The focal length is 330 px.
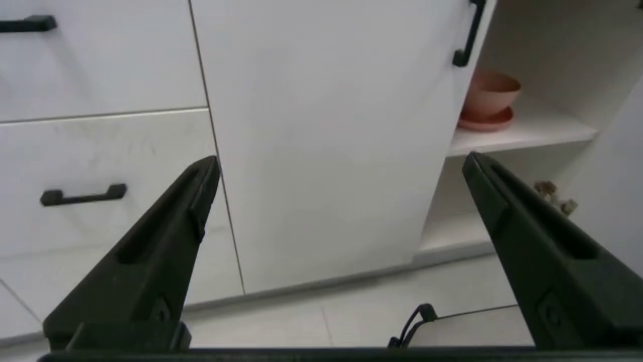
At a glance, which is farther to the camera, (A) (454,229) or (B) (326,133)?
(A) (454,229)

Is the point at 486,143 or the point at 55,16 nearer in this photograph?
the point at 55,16

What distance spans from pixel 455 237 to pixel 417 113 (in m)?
0.44

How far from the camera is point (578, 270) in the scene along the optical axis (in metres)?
0.07

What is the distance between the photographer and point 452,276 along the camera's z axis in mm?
876

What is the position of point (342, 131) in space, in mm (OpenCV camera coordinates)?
(31, -84, 500)

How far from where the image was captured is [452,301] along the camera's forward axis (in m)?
0.82

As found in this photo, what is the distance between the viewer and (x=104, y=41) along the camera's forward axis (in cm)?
36.3

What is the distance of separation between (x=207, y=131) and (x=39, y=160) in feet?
0.71

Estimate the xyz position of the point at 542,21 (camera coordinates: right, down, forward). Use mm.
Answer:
(521, -391, 778)

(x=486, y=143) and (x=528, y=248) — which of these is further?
(x=486, y=143)

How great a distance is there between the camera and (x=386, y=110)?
496 mm

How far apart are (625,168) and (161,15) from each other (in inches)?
34.07

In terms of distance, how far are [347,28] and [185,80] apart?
21.1cm

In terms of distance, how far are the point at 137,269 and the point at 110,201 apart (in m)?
0.49

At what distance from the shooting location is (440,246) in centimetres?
80.4

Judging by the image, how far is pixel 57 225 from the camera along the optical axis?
1.616ft

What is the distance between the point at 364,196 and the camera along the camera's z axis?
0.60 metres

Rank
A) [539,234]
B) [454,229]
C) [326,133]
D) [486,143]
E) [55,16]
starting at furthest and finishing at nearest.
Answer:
1. [454,229]
2. [486,143]
3. [326,133]
4. [55,16]
5. [539,234]

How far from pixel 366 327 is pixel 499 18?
34.33 inches

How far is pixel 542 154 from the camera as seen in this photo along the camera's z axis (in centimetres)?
83.1

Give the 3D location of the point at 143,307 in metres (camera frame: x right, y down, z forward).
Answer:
(-0.039, 0.026, 0.071)

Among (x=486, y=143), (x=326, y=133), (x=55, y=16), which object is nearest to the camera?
(x=55, y=16)
